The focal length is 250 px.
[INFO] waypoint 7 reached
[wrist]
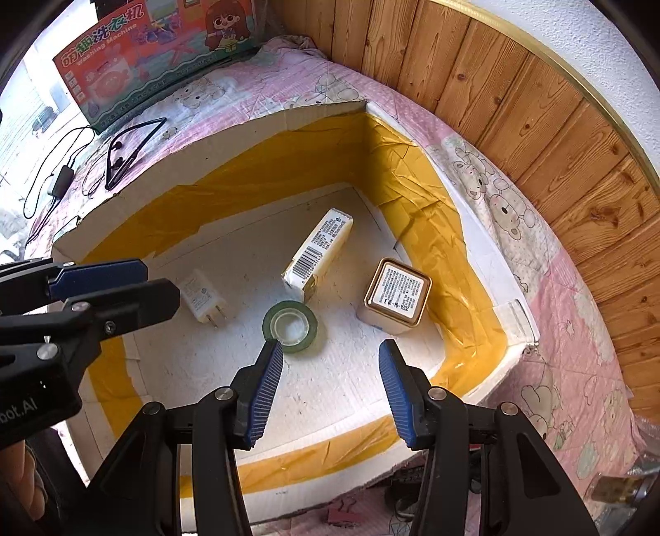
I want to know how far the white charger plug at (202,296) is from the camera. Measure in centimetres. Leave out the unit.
20.9
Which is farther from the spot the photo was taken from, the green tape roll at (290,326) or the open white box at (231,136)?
green tape roll
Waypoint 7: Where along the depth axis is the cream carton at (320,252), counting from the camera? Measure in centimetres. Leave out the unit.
19.3
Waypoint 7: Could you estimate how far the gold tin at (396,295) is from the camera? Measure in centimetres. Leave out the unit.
19.0
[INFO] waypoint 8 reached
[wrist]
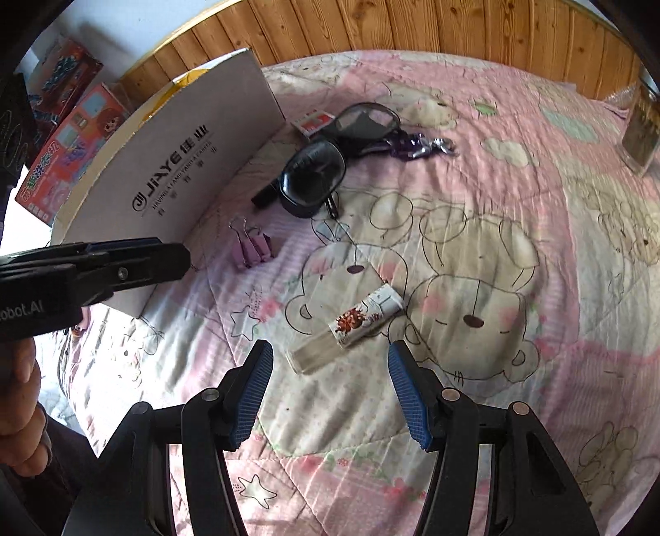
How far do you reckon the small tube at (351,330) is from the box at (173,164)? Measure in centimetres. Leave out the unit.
21.5
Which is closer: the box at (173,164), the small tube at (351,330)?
small tube
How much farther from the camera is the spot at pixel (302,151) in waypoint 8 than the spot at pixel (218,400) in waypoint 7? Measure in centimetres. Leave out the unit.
12.8
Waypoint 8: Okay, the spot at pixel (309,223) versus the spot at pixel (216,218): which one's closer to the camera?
spot at pixel (309,223)
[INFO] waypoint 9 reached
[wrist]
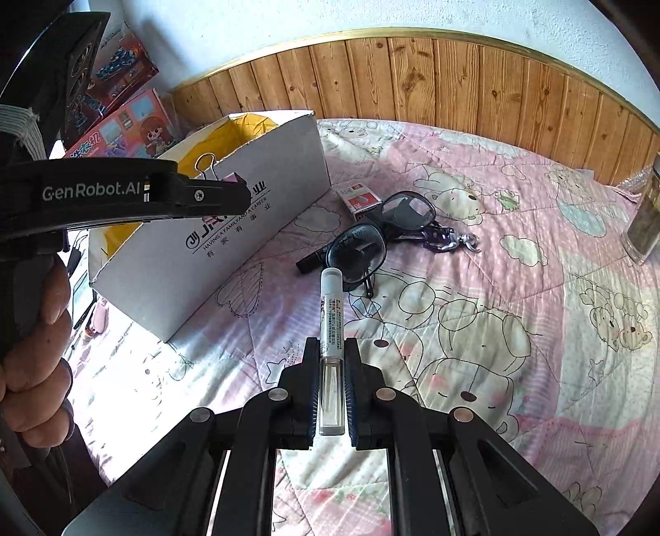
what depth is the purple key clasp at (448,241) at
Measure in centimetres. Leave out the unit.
24.6
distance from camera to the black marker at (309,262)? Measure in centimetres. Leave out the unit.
26.2
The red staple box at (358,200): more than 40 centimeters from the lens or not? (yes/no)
no
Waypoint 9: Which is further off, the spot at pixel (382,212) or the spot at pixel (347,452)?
spot at pixel (382,212)
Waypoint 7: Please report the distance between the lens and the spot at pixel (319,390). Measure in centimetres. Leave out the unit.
21.0
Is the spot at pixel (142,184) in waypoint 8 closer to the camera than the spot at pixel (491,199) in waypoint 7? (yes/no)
yes
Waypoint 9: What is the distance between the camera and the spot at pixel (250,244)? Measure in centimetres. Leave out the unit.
28.3
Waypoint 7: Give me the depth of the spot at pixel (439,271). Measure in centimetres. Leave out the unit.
19.4
